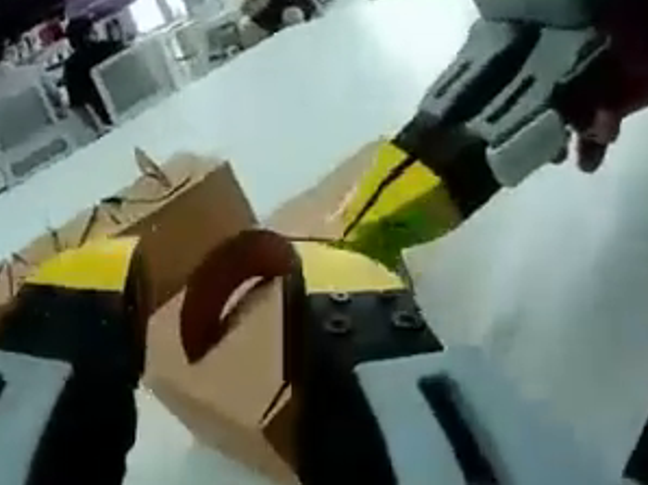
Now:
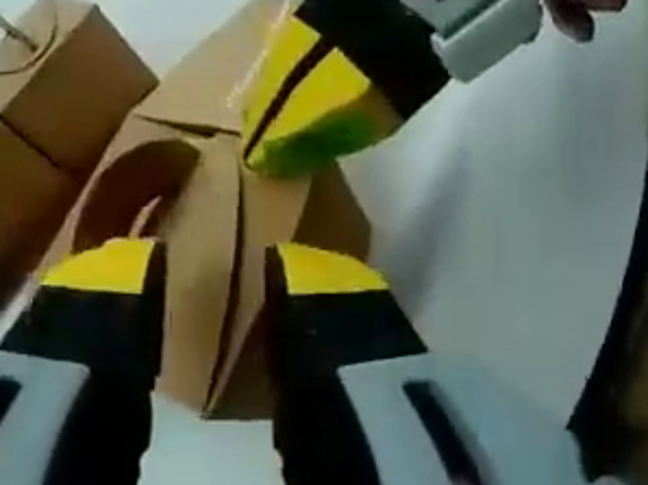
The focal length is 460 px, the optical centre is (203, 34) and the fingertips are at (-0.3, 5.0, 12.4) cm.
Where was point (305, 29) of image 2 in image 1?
[398, 151]
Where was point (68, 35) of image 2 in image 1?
[200, 180]
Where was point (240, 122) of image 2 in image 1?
[338, 226]
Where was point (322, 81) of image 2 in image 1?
[406, 182]
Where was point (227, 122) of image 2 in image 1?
[324, 233]
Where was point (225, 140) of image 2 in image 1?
[317, 243]
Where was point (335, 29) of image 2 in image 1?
[419, 148]
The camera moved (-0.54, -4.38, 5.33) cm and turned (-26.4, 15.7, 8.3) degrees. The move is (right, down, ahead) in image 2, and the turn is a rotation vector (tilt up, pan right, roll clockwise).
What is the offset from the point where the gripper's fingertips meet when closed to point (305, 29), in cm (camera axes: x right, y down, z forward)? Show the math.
Same point in image 1: (398, 151)
Lens distortion: too large to triangulate
Depth ≈ 15.0 cm
Right of the camera = (x − centre x) × depth / focal length = (305 − 203) × 15.0 / 460 = 3.3 cm
Down from the camera = (y − centre y) × depth / focal length = (29 − 34) × 15.0 / 460 = -0.2 cm
Offset = (right, down, depth) − fingertips = (3.3, -0.2, 15.0) − (-0.3, 5.0, 12.4) = (3.6, -5.2, 2.6) cm
Is that point where the fingertips would close? no
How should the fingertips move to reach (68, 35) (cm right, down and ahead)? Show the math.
Same point in image 1: (200, 180)
Lens distortion: too large to triangulate
Depth ≈ 29.2 cm
Right of the camera ≈ -8.9 cm
Down from the camera ≈ 0.1 cm
Offset = (right, down, depth) − fingertips = (-8.9, 0.1, 29.2) − (-0.3, 5.0, 12.4) = (-8.6, -4.9, 16.8) cm
Is that point where the fingertips would close? no
